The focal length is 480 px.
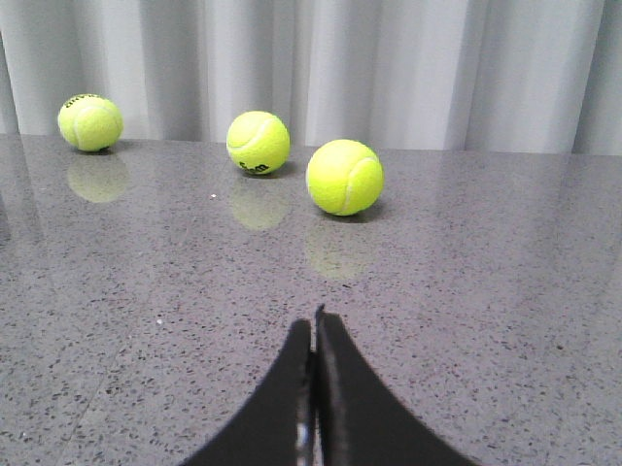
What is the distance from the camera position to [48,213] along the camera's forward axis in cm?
40.5

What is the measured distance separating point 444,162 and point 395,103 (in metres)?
0.107

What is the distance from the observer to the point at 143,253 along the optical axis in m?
0.346

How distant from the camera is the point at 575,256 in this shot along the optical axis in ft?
1.220

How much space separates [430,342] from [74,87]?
0.584 metres

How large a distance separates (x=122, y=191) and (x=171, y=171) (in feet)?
0.234

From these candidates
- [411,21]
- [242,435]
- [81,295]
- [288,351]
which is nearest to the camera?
[242,435]

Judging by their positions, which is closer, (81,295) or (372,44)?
(81,295)

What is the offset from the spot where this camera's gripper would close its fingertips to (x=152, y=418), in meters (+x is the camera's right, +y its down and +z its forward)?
(-0.071, 0.054, 0.093)

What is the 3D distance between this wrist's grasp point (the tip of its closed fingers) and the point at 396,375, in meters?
0.139

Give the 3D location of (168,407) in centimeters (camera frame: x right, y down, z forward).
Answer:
(-6.3, 8.3, 21.7)

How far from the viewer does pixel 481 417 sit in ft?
0.716

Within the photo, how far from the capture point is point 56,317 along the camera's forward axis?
27.3cm

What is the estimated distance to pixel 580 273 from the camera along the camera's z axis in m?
0.349

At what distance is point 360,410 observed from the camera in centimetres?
7.4

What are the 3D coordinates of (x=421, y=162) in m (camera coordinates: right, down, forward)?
(0.142, -0.074, 0.601)

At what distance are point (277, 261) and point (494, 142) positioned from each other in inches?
17.63

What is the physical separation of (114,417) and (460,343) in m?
0.179

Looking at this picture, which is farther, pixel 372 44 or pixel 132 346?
pixel 372 44

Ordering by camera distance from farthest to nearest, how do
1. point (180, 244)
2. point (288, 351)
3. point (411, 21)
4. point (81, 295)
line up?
point (411, 21)
point (180, 244)
point (81, 295)
point (288, 351)

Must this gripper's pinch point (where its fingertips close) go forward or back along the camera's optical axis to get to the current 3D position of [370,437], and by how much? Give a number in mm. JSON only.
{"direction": "back", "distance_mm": 50}

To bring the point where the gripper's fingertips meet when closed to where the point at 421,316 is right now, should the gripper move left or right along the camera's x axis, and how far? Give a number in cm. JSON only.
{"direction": "right", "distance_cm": 6.5}

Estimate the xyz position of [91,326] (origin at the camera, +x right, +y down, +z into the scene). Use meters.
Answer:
(-0.120, 0.058, 0.267)

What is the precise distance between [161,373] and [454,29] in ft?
1.756

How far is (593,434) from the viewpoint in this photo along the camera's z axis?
212mm

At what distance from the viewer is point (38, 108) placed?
0.627 meters

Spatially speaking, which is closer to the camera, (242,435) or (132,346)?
(242,435)
